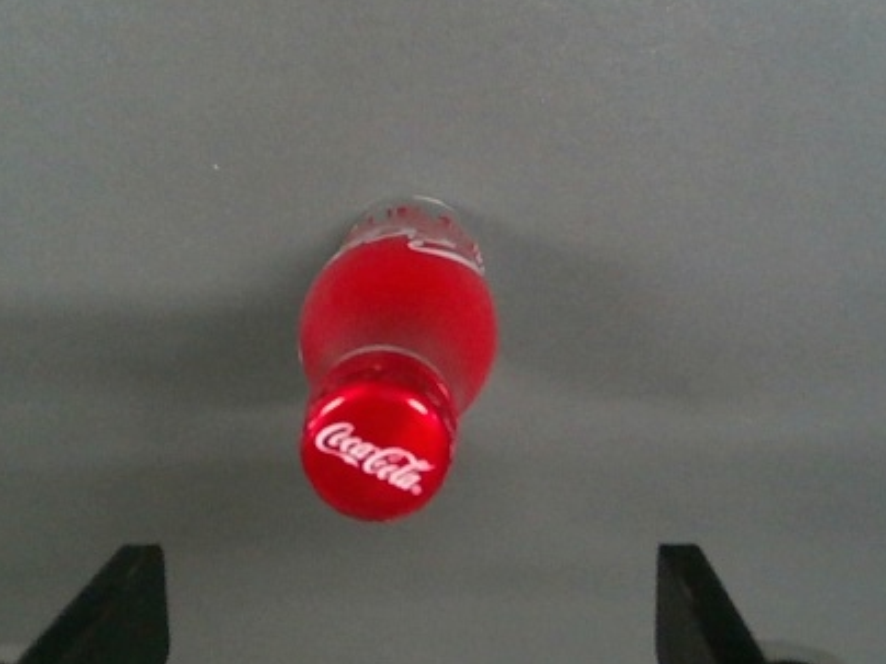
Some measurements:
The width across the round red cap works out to 2.6 cm.
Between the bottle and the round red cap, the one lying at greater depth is the bottle.
